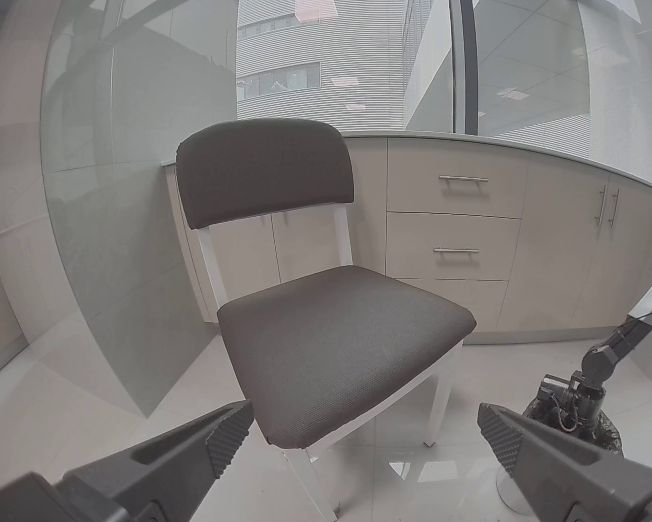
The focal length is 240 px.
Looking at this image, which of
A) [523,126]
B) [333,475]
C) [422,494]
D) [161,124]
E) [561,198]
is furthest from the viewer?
[523,126]

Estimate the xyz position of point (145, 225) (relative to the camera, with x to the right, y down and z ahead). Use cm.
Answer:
(-61.0, -12.9, 73.4)

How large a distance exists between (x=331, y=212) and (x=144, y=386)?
0.854 metres

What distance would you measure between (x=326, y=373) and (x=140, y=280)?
0.760m

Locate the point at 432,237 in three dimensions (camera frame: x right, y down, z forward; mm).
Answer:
(333, -78, 722)

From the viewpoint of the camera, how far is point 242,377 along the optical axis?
28.6cm

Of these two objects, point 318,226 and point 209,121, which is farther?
point 209,121

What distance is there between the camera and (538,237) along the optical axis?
0.636 meters

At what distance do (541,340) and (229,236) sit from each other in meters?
1.387

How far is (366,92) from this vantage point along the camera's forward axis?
1080 millimetres

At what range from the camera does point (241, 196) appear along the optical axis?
46.9 centimetres

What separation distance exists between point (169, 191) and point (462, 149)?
99.6cm

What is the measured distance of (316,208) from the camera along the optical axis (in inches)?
30.08

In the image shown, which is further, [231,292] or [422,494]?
[231,292]

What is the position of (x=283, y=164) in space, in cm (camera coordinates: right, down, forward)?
(-9.2, -20.3, 50.3)

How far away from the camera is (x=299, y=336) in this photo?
350 millimetres

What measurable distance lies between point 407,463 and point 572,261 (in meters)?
0.899

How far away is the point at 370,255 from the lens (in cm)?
78.7

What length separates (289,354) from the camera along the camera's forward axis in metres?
0.311

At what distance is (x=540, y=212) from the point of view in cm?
60.8

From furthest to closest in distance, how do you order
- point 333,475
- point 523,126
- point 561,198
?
1. point 523,126
2. point 561,198
3. point 333,475

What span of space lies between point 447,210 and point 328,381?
635 mm

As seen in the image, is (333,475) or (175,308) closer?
(333,475)
